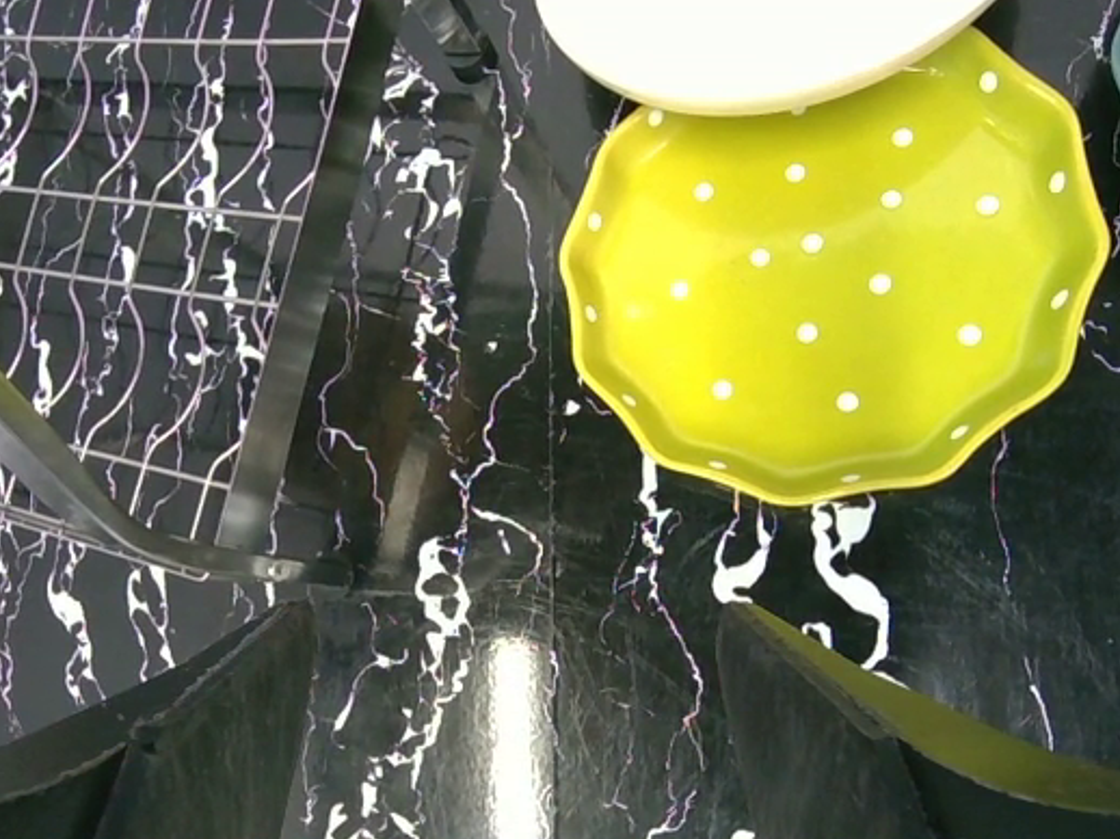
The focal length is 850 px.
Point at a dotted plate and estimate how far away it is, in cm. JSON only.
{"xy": [829, 269], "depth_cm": 33.1}
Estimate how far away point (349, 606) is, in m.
0.391
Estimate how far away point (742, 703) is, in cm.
13.7
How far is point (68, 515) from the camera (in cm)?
24.9
